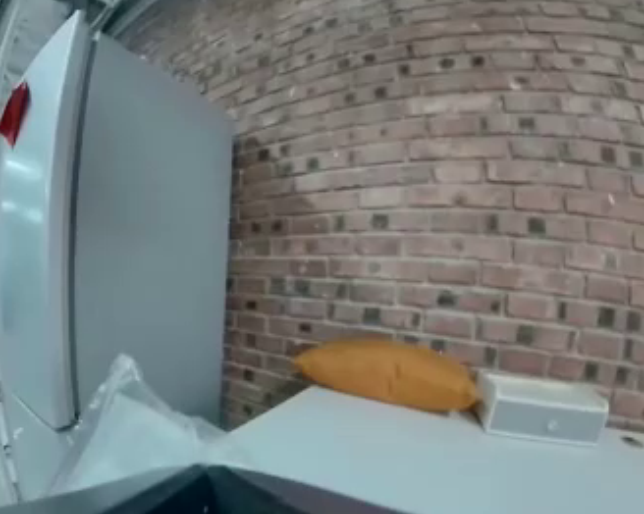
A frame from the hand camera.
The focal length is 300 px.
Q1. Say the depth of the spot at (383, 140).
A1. 32.5 inches, roughly.

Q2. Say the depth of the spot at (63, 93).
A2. 15.1 inches, roughly.

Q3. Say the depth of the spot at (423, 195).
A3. 30.6 inches, roughly.

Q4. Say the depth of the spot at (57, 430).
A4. 13.0 inches, roughly.

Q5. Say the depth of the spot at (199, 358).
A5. 29.5 inches, roughly.

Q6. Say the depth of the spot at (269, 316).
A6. 34.9 inches, roughly.

